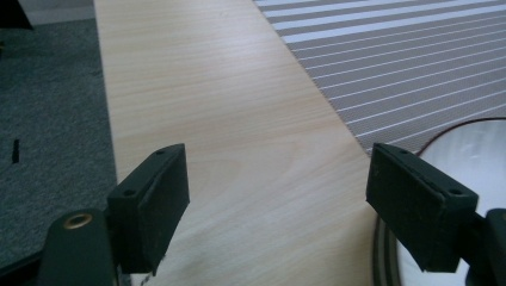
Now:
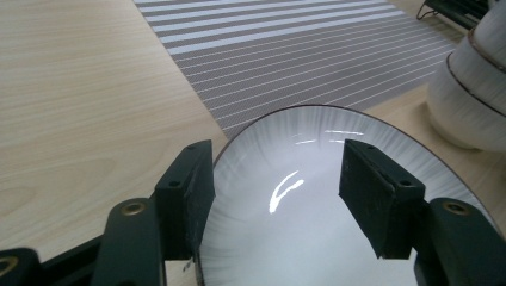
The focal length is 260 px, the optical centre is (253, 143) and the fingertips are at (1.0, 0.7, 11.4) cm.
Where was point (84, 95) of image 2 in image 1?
[201, 84]
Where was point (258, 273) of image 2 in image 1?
out of view
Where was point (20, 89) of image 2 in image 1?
[141, 74]
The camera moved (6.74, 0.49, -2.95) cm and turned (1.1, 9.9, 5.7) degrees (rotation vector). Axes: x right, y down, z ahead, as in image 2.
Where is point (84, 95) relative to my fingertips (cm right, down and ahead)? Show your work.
In image 1: (201, 84)
Lens distortion: small
With the camera's turn undone = (201, 84) rotated by (-1.1, -9.9, -5.7) degrees = (147, 94)
Shift in x = 147 - 84 = 63 px
Pixels from centre = 147 - 253 = -106 px
Depth = (focal length · move right - pixels from centre · move ahead) / shift = (260 · 6.74 - (-106) · (-2.95)) / 63 = (1752.4 - 312.7) / 63 = 1439.7 / 63 = 22.9 cm
Right of the camera ≈ -15.1 cm
Down from the camera ≈ -4.2 cm
From the fingertips = (right, down, depth) - fingertips = (-15.1, -4.2, 22.9) - (1.0, 0.7, 11.4) = (-16.1, -4.9, 11.5) cm
Would the fingertips close on that exact spot? no
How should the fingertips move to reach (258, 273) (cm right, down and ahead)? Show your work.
In image 1: out of view, so can't triangulate
Estimated depth ≈ 15.2 cm
Right of the camera = (x - centre x) · depth / focal length = (258 - 253) · 15.2 / 260 = 0.3 cm
Down from the camera = (y - centre y) · depth / focal length = (273 - 143) · 15.2 / 260 = 7.6 cm
From the fingertips = (right, down, depth) - fingertips = (0.3, 7.6, 15.2) - (1.0, 0.7, 11.4) = (-0.7, 6.9, 3.8) cm
Would the fingertips close on that exact spot? no
